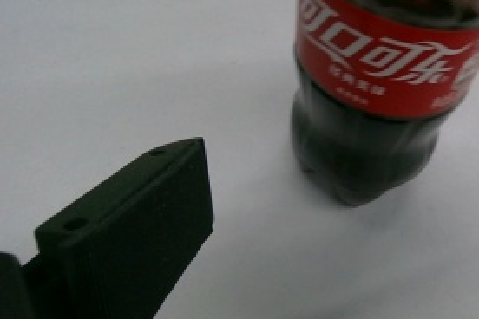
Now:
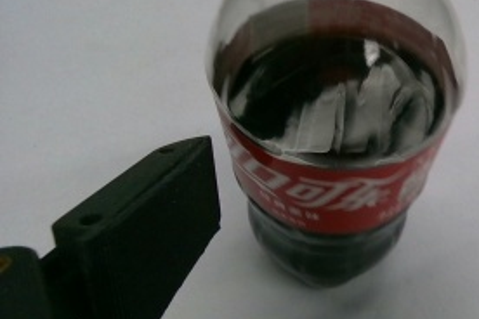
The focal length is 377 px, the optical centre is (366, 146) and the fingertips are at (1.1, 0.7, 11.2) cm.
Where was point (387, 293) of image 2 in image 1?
[411, 216]
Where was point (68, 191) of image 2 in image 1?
[108, 102]
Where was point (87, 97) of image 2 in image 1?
[125, 23]
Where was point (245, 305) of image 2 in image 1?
[277, 214]
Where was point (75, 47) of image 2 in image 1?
out of view
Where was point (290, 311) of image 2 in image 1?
[318, 223]
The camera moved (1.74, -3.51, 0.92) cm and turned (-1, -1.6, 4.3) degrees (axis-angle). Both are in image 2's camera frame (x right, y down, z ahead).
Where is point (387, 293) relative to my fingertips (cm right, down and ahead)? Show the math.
In image 1: (411, 216)
Lens distortion: small
Corrected for the turn = (411, 216) rotated by (1, 1.6, -4.3) degrees = (426, 206)
Parallax in y = 206 − 293 = -87 px
Pixels from centre = 206 − 146 = 60 px
Depth = (focal length × move down − pixels from centre × move ahead) ÷ parallax = (377 × (-3.51) − 60 × 0.92) ÷ (-87) = (-1323.27 − 55.2) ÷ (-87) = -1378.47 ÷ (-87) = 15.8 cm
Right of the camera = (x − centre x) × depth ÷ focal length = (387 − 366) × 15.8 ÷ 377 = 0.9 cm
Down from the camera = (y − centre y) × depth ÷ focal length = (293 − 146) × 15.8 ÷ 377 = 6.2 cm
From the fingertips = (right, down, depth) − fingertips = (0.9, 6.2, 15.8) − (1.1, 0.7, 11.2) = (-0.2, 5.5, 4.6) cm
Would the fingertips close on that exact spot? no
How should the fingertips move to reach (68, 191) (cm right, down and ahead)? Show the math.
In image 1: (108, 102)
Lens distortion: small
Corrected for the turn = (108, 102) rotated by (1, 1.6, -4.3) degrees = (120, 115)
Parallax in y = 115 − 191 = -76 px
Pixels from centre = 115 − 146 = -31 px
Depth = (focal length × move down − pixels from centre × move ahead) ÷ parallax = (377 × (-3.51) − (-31) × 0.92) ÷ (-76) = (-1323.27 − (-28.52)) ÷ (-76) = -1294.75 ÷ (-76) = 17.0 cm
Right of the camera ≈ -13.6 cm
Down from the camera ≈ 2.1 cm
From the fingertips = (right, down, depth) − fingertips = (-13.6, 2.1, 17.0) − (1.1, 0.7, 11.2) = (-14.7, 1.4, 5.8) cm
Would the fingertips close on that exact spot? no
